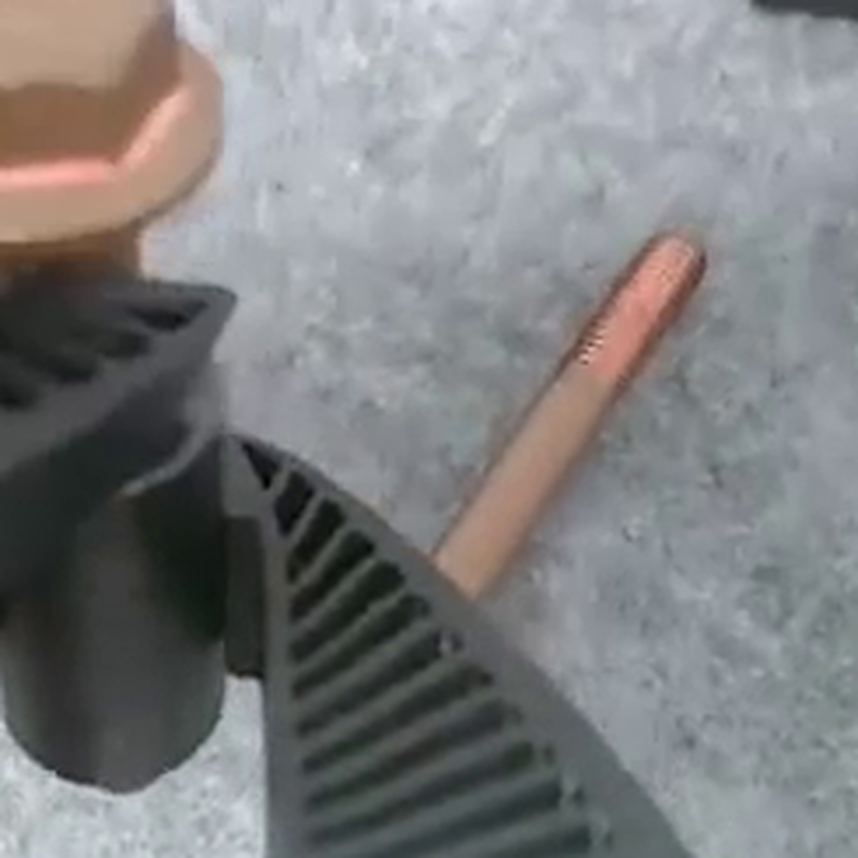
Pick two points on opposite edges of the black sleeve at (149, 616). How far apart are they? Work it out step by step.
Physical size ≈ 1.8 cm
Endpoints: (1, 616), (229, 616)
Size in pixels = 229 - 1 = 228 px
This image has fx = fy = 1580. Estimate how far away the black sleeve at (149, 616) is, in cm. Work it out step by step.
Depth = focal length × physical size / size in pixels = 1580 × 1.8 / 228 = 12.5 cm
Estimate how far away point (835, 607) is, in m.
0.212
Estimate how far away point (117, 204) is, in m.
0.079
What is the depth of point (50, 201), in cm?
7.9
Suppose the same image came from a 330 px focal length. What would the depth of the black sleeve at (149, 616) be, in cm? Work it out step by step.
Depth = focal length × physical size / size in pixels = 330 × 1.8 / 228 = 2.6 cm
